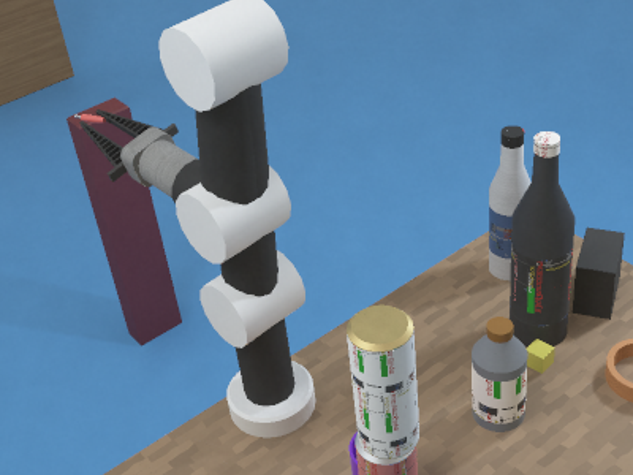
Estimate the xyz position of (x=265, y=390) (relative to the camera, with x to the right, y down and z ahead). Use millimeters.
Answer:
(-62, 184, 1168)

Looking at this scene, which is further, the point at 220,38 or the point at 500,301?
the point at 500,301

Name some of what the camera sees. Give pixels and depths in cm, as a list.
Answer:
- bottle (505,200): 129.4 cm
- box (598,273): 125.2 cm

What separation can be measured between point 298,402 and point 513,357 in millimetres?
269

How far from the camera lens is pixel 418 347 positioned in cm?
128.8

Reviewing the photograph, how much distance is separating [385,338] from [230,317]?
368 mm

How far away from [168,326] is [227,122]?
157.4 cm

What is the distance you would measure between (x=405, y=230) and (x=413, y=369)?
1.909 metres

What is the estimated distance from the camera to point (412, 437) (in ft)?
2.669

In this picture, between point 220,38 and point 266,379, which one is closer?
point 220,38

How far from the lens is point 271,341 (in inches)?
44.31

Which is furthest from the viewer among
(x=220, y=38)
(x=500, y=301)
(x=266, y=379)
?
(x=500, y=301)

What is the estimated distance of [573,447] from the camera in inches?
44.55

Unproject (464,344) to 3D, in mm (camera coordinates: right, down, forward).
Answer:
(197, 142, 1284)

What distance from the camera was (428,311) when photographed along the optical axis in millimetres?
1343

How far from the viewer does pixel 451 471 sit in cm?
112.2

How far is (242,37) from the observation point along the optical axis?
874 millimetres

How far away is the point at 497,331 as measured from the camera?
1.091 meters
